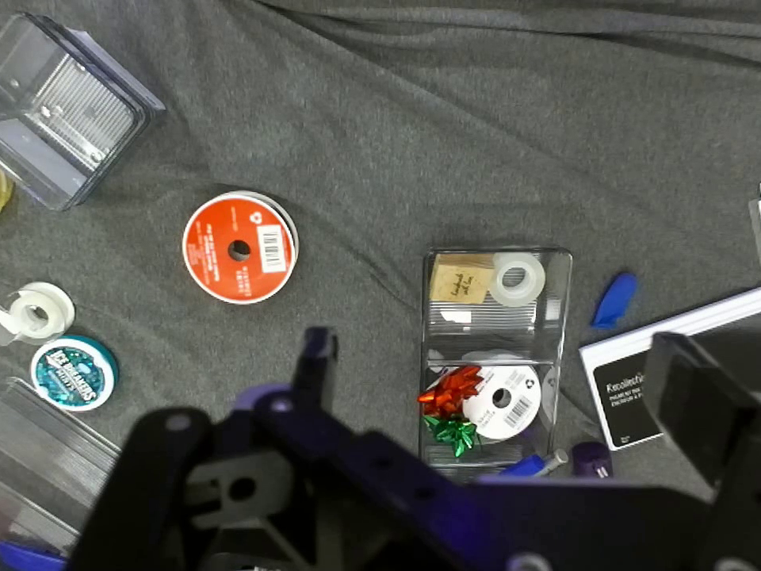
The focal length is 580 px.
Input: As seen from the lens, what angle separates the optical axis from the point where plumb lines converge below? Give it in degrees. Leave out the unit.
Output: 19
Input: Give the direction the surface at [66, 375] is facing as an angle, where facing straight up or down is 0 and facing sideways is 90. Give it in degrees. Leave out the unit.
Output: 3
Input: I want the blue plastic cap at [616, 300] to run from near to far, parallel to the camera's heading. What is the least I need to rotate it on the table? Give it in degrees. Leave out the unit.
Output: 18
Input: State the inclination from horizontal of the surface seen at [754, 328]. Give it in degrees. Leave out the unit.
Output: 2
